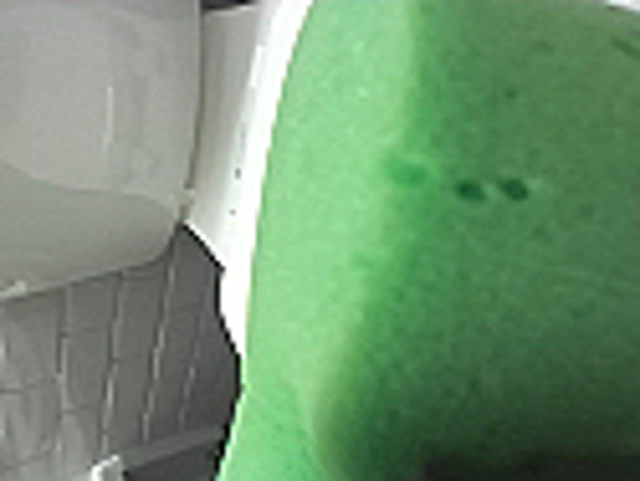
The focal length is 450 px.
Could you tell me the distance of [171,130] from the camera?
41.3 centimetres

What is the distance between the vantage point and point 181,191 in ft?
1.478

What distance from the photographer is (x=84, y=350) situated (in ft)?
2.298

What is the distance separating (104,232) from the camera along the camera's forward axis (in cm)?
42.1

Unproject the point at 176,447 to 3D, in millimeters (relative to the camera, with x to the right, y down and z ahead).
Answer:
(-303, 439, 926)

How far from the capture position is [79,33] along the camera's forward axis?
33.8cm

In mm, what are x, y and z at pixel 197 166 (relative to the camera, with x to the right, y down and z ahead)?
(-126, -76, 454)

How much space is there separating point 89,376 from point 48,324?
0.452 feet

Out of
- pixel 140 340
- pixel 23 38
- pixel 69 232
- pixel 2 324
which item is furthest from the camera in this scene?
pixel 140 340

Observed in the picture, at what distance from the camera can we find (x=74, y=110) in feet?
1.149

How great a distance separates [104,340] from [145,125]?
0.463m

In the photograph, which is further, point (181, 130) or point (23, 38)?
point (181, 130)

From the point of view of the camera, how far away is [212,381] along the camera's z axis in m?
0.948

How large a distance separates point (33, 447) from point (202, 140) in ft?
2.083

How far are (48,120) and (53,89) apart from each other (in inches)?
0.94

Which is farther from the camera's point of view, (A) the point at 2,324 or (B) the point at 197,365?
(B) the point at 197,365

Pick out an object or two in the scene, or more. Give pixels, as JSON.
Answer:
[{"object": "sponge", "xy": [499, 258]}]

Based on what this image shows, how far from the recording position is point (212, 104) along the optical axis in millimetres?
425
